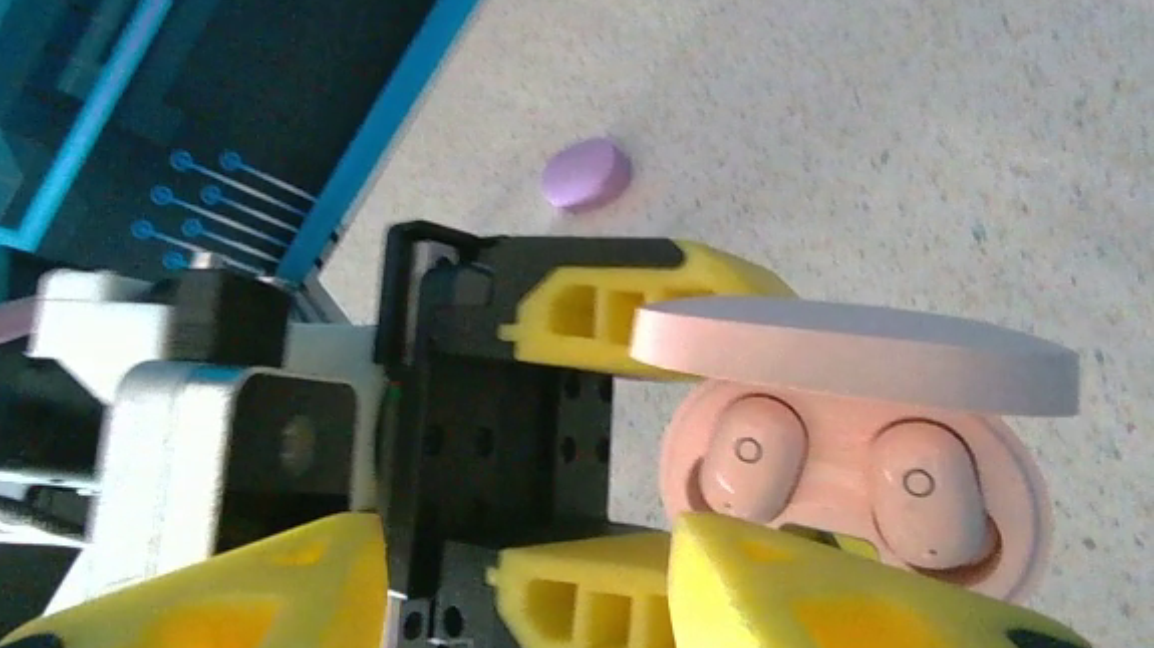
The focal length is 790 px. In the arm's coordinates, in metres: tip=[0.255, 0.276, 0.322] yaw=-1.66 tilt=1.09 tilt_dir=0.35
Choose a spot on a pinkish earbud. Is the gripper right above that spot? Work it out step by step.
Pinkish earbud: pixel (755, 458)
Where the gripper would land: (1022, 621)
Offset right in the picture: about 0.009 m, after correcting for the viewing angle (in raw pixels, the point is left of the landing spot)
Offset up in the picture: about 0.019 m
Picture right, in the arm's axes = (cos(yaw), sin(yaw)) = (cos(-1.66), sin(-1.66)) = (-0.089, -0.996)
Picture up, in the arm's axes = (-sin(yaw), cos(yaw)) = (0.996, -0.089)
Move = offset right * picture right + offset up * picture up = 0.009 * (-0.089, -0.996) + 0.019 * (0.996, -0.089) = (0.018, -0.011) m
Target = tip + move = (0.255, 0.276) + (0.018, -0.011) = (0.273, 0.265) m
Length of the move = sqrt(0.018^2 + (-0.011)^2) = 0.021 m
Lined up (within 0.02 m)? 0.021 >= 0.02, so no
